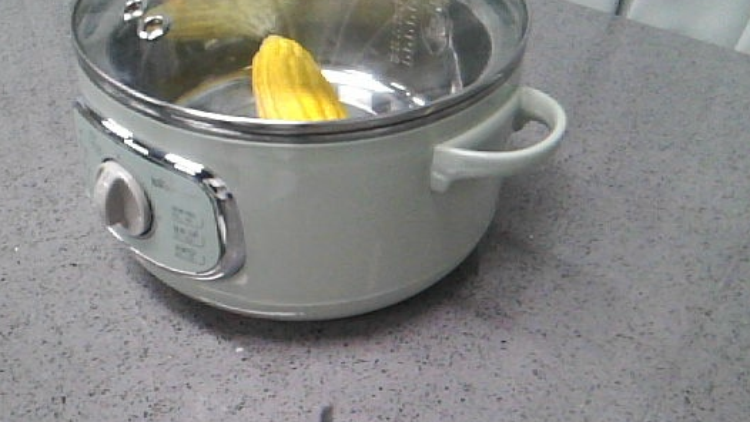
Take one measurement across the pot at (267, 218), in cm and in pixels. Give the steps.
Actual size ≈ 23.2 cm
Edge pixels: (81, 144), (556, 144)
Size in pixels = 556 − 81 = 475 px
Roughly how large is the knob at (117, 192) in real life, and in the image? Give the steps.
Actual size ≈ 3.8 cm
Edge pixels: (104, 163), (138, 235)
Size in pixels = √((138 − 104)² + (235 − 163)²) = 80 px
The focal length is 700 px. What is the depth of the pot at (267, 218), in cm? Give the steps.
Depth = focal length × actual size ÷ size in pixels = 700 × 23.2 ÷ 475 = 34.2 cm
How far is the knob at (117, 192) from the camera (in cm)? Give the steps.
Depth = focal length × actual size ÷ size in pixels = 700 × 3.8 ÷ 80 = 33.2 cm
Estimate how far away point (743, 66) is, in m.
0.60
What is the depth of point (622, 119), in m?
0.55
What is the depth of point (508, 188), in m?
0.49
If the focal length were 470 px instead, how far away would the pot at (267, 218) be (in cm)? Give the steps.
Depth = focal length × actual size ÷ size in pixels = 470 × 23.2 ÷ 475 = 23.0 cm
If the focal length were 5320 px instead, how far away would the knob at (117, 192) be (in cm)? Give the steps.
Depth = focal length × actual size ÷ size in pixels = 5320 × 3.8 ÷ 80 = 252.7 cm
